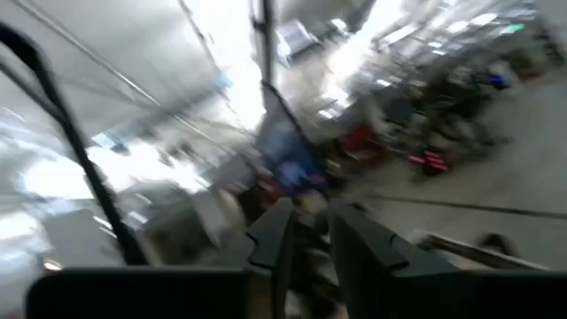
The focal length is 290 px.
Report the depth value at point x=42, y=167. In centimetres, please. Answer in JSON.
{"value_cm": 344}
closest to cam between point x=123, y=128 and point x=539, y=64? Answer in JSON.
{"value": "point x=123, y=128"}
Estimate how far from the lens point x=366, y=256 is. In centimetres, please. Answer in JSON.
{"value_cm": 7}
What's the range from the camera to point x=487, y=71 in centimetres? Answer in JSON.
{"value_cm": 485}
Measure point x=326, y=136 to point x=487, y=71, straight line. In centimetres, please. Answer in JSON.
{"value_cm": 293}
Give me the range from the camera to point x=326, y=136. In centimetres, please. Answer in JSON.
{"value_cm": 506}
